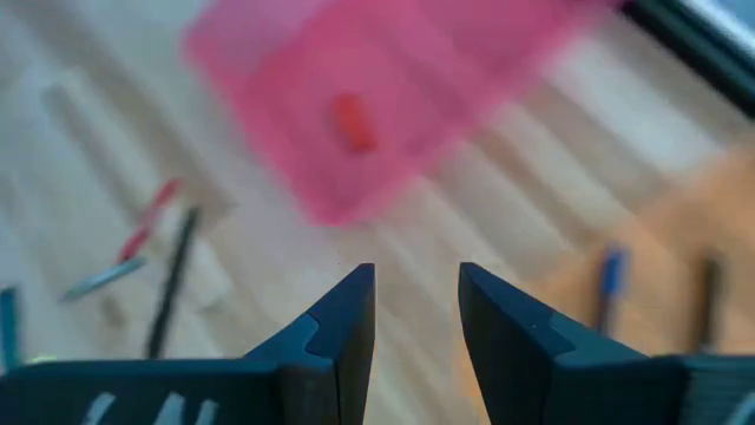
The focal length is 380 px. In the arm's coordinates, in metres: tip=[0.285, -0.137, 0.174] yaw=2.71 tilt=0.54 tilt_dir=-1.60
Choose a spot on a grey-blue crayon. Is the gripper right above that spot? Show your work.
Grey-blue crayon: at (92, 283)
Going straight down, the gripper lands at: (457, 270)
Offset right in the image ≈ -0.333 m
Offset up in the image ≈ -0.013 m
Image right, in the arm's axes = (cos(yaw), sin(yaw)) = (cos(2.71), sin(2.71)) = (-0.908, 0.418)
Image up, in the arm's axes = (-sin(yaw), cos(yaw)) = (-0.418, -0.908)
Move = offset right · image right + offset up · image up = -0.333 · (-0.908, 0.418) + (-0.013) · (-0.418, -0.908) = (0.308, -0.127) m
New position = tip + move = (0.285, -0.137) + (0.308, -0.127) = (0.593, -0.264) m
Distance to move = √(0.308² + (-0.127)²) = 0.333 m
Lined up (within 0.02 m)? 0.333 ≥ 0.02, so no
